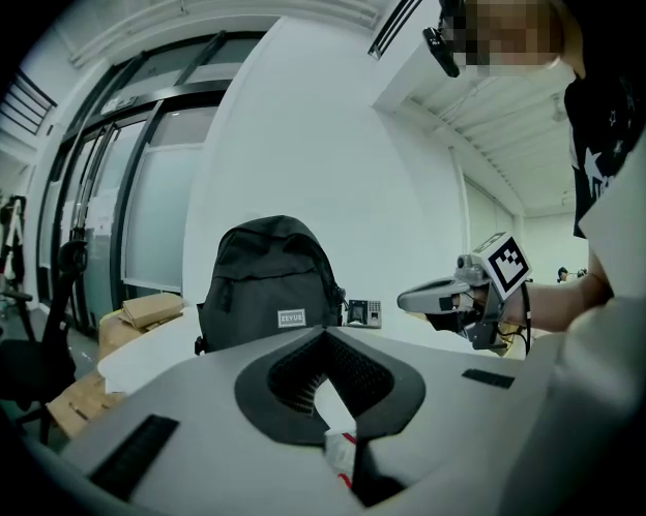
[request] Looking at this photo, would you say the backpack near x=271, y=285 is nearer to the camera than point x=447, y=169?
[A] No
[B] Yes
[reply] B
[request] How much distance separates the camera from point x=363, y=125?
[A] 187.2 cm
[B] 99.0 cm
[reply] B
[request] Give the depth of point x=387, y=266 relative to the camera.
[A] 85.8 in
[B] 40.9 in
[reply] B
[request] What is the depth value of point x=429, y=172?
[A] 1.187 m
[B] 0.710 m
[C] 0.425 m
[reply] A
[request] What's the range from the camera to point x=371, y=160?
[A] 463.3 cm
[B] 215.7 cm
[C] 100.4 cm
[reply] C
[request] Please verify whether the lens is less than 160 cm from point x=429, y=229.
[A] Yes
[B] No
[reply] A
